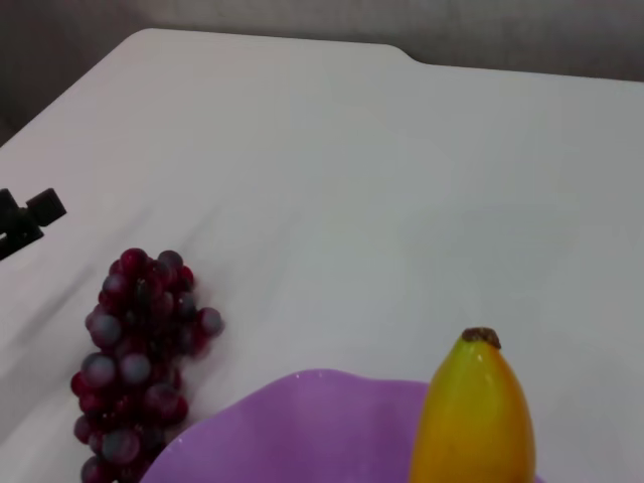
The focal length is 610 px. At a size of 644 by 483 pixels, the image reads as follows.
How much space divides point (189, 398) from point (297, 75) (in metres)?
0.379

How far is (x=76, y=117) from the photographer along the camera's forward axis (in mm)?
742

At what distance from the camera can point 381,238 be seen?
0.455m

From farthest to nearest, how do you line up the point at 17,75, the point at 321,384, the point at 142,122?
the point at 17,75
the point at 142,122
the point at 321,384

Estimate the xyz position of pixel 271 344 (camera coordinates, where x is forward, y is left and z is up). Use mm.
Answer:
(417, 39, -70)

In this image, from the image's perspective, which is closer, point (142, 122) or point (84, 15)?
point (142, 122)

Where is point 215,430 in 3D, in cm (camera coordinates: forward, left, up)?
(34.0, 6.3, -10.4)

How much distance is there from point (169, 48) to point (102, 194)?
27.6cm

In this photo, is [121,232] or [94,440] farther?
[121,232]

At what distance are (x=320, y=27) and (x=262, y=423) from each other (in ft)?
1.622

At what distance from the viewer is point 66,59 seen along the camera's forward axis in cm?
106.4

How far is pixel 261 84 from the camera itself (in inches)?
26.17

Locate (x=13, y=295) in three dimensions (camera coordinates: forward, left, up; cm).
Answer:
(54.1, 27.7, -4.6)

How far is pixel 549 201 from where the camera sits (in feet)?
1.424

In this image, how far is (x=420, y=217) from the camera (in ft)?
1.502

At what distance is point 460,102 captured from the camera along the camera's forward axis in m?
0.541

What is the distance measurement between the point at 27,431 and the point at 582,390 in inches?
14.42

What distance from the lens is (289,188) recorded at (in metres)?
0.528

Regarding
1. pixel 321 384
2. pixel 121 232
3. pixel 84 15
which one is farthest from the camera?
pixel 84 15

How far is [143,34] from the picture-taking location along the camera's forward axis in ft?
2.787

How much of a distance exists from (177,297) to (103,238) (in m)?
0.160

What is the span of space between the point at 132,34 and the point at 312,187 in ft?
1.616

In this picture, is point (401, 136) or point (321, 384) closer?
point (321, 384)
